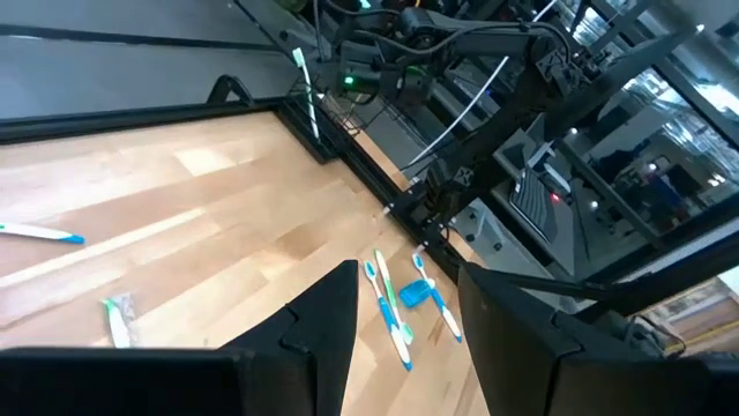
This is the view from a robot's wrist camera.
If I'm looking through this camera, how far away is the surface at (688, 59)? The surface at (688, 59) sits about 280.0 centimetres away.
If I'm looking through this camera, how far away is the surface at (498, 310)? The surface at (498, 310) sits about 7.8 centimetres away.
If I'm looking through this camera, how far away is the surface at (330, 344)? The surface at (330, 344) sits about 7.0 centimetres away.
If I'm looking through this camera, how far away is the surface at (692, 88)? The surface at (692, 88) sits about 279.8 centimetres away.
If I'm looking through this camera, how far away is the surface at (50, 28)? The surface at (50, 28) sits about 162.1 centimetres away.
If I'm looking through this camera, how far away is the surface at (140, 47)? The surface at (140, 47) sits about 191.4 centimetres away.
